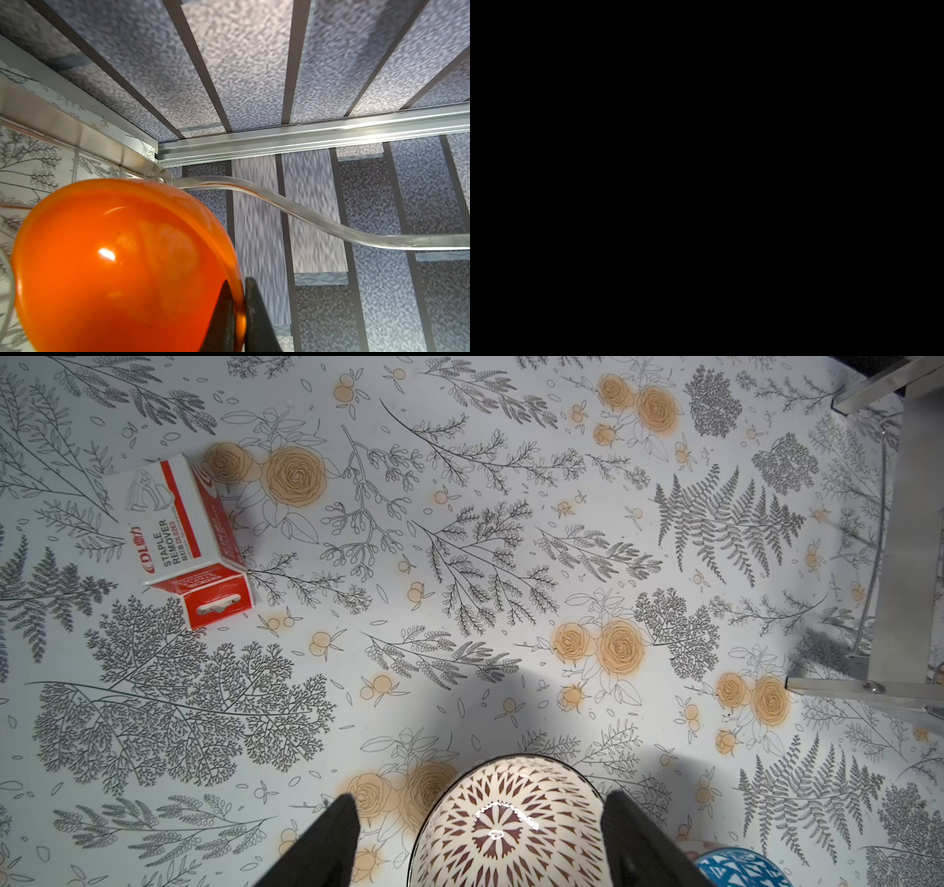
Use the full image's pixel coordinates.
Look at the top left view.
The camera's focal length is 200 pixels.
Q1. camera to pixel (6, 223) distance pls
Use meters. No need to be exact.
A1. Around 0.12 m.

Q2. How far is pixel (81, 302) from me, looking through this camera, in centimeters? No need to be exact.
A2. The camera is 11 cm from pixel (81, 302).

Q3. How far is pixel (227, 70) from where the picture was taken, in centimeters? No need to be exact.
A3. 21 cm, roughly.

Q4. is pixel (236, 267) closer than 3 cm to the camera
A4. No

